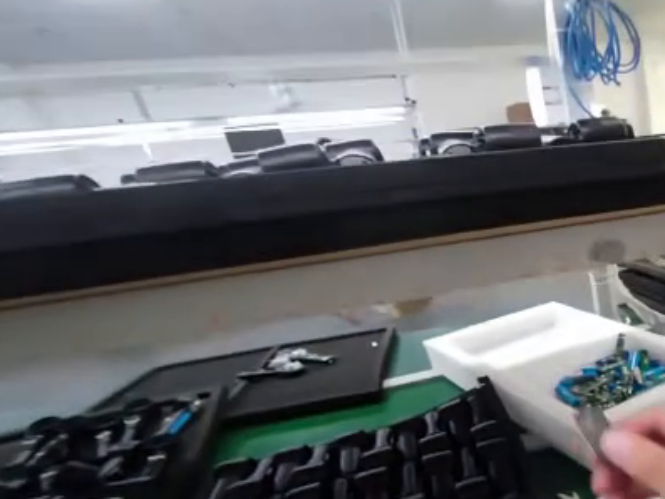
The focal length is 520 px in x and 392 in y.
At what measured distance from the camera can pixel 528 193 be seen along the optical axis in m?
0.300

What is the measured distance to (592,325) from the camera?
986 millimetres

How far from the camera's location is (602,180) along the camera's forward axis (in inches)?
11.17

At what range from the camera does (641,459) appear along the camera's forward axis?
203 mm

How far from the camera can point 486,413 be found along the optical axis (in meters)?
0.766

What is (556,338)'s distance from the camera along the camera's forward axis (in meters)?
0.971
